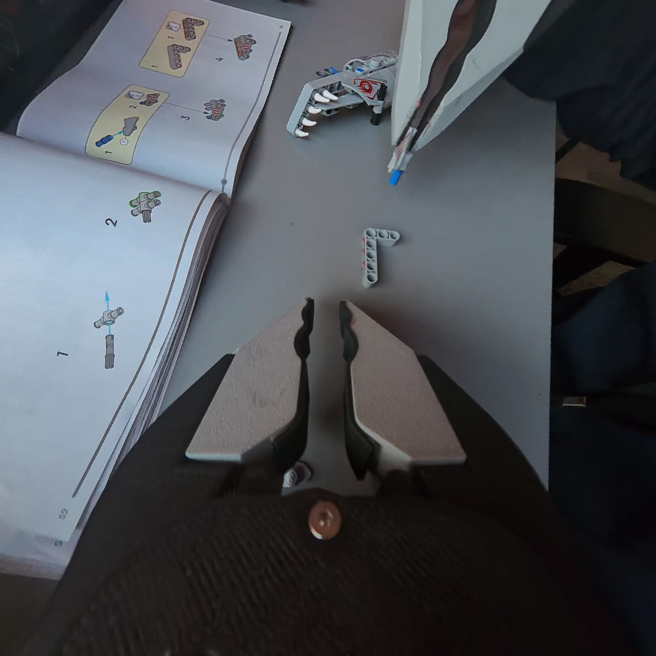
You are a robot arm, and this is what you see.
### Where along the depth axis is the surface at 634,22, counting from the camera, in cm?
20.8 cm.

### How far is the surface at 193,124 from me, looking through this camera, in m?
0.182 m.

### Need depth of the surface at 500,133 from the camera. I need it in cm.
23.6 cm.

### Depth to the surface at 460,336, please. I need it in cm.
17.4 cm.

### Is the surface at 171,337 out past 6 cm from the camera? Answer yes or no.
Yes.

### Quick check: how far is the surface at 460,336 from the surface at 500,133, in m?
0.194 m.

